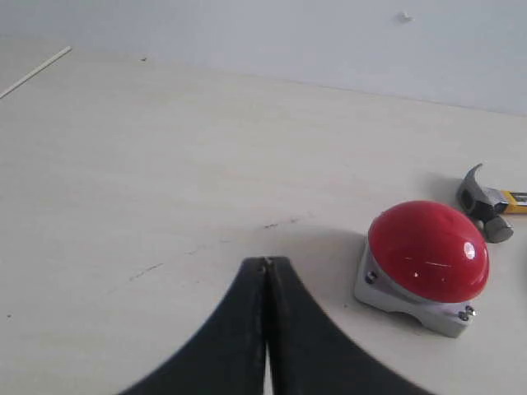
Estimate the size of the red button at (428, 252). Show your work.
Physical span ≈ 8.6 cm
Edges: (407, 314), (446, 205)
Span in the image = √((446 - 407)² + (314 - 205)²) = 116 px
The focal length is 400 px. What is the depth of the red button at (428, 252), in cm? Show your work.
Depth = focal length × physical span / span in the image = 400 × 8.6 / 116 = 29.7 cm
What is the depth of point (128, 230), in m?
0.359
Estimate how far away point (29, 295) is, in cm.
29.5
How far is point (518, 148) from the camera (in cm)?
57.8
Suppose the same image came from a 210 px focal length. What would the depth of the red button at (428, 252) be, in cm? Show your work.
Depth = focal length × physical span / span in the image = 210 × 8.6 / 116 = 15.6 cm
